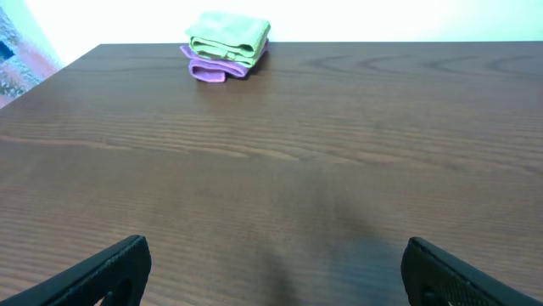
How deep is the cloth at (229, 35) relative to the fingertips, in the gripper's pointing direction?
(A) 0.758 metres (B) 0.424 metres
(B) 0.424 metres
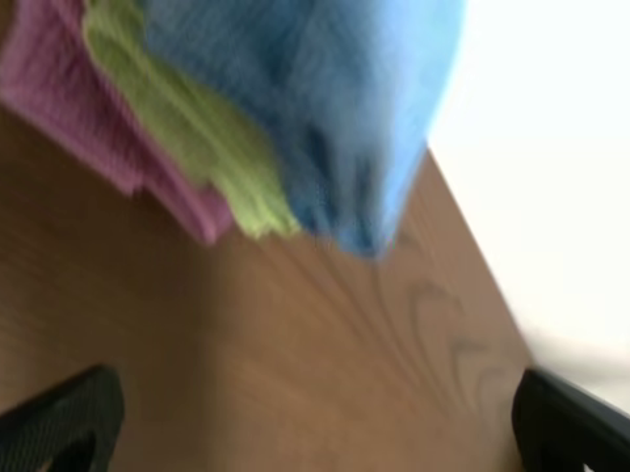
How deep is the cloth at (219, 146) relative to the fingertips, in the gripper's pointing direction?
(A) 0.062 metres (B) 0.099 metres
(A) 0.062 metres
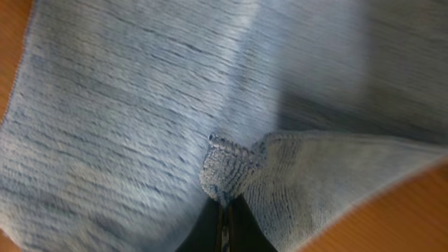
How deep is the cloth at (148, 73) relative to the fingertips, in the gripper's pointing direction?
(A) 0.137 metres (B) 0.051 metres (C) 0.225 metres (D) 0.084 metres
(D) 0.084 metres
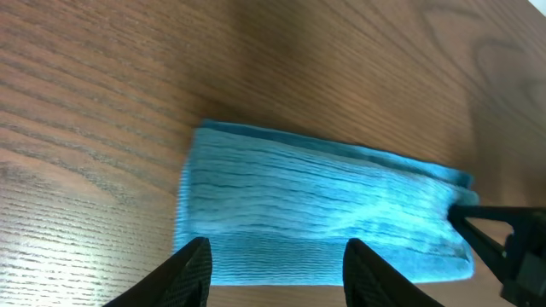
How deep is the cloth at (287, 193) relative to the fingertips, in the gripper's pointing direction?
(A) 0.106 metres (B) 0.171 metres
(A) 0.106 metres
